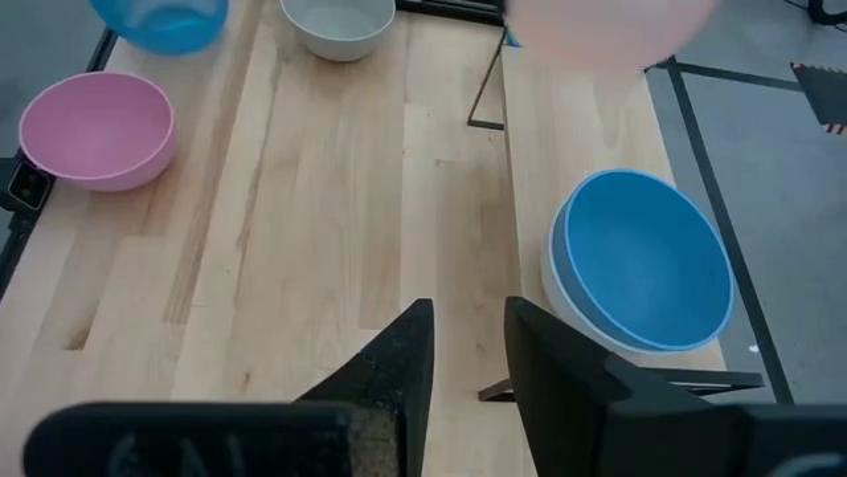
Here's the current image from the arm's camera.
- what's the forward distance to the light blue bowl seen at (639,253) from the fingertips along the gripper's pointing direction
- 265 millimetres
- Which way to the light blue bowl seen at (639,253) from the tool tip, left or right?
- right
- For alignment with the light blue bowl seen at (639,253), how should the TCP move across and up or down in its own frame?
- right 185 millimetres; down 91 millimetres
